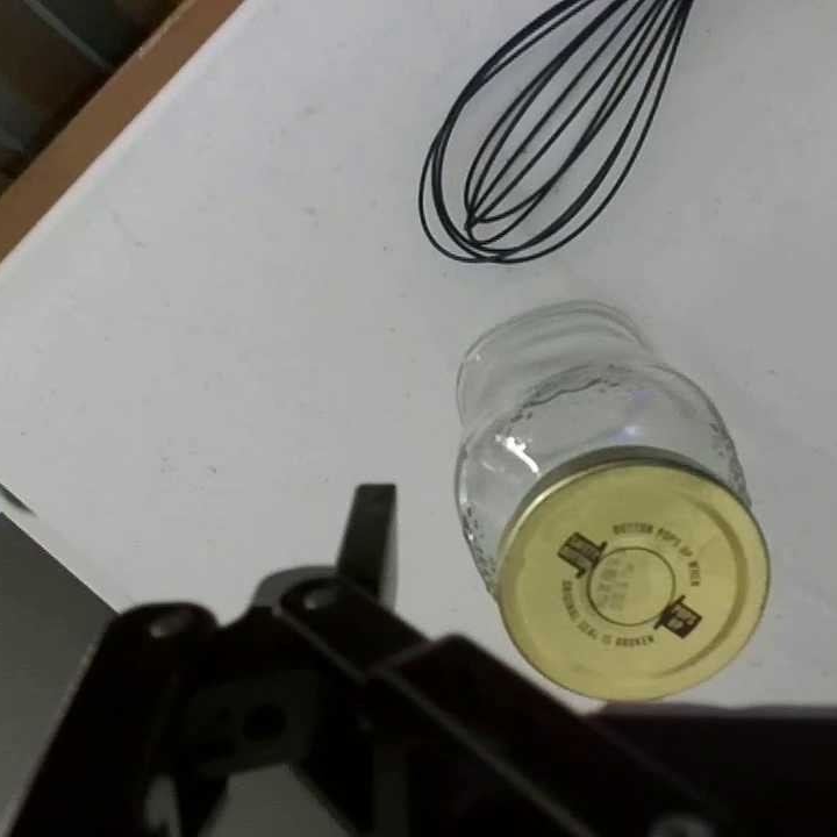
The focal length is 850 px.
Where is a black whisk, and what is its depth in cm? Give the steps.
Location: (558, 128)
Endpoints: (475, 73), (632, 165)
Size in the image = sqrt((632 - 475)**2 + (165 - 73)**2) = 182 px
Physical size ~ 7.3 cm
Distance from the camera = focal length * physical size / size in the image = 850 * 7.3 / 182 = 34.1 cm
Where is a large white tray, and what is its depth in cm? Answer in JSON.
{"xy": [255, 290], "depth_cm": 36.6}
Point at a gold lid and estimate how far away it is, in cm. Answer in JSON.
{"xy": [634, 576], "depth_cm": 20.4}
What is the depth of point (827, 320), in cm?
36.7
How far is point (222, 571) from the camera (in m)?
0.405
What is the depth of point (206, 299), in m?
0.367
